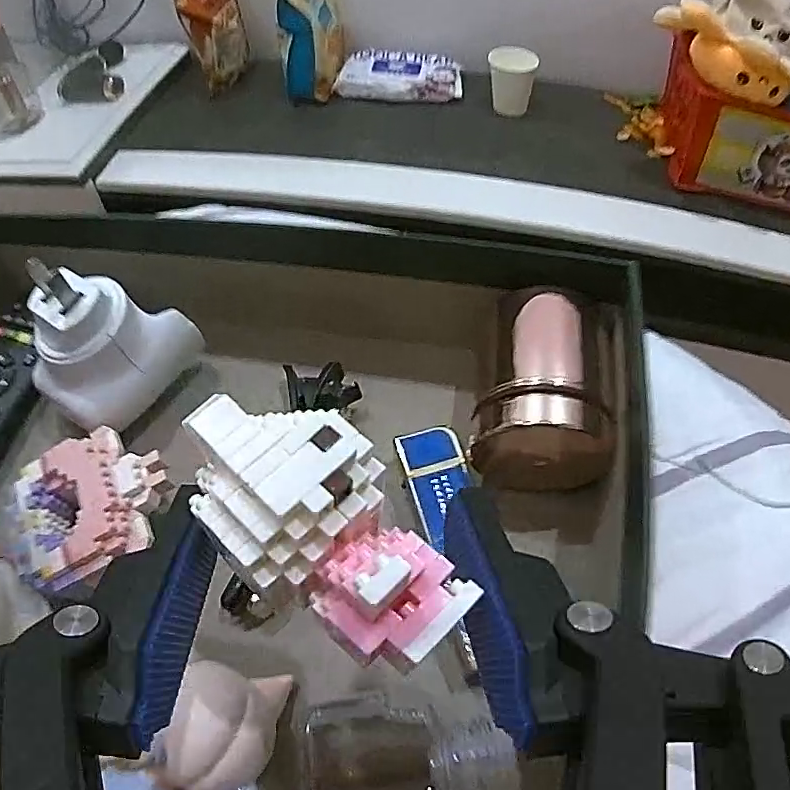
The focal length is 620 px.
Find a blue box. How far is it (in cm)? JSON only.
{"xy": [435, 480], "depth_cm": 18.6}
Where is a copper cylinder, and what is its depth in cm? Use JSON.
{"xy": [545, 405], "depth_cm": 16.7}
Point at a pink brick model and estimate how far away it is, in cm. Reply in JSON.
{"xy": [85, 510], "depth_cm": 18.0}
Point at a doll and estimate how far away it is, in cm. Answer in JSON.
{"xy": [200, 765], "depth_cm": 12.5}
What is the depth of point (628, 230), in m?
0.687
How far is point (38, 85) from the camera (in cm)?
101.6
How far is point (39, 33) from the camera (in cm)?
100.6
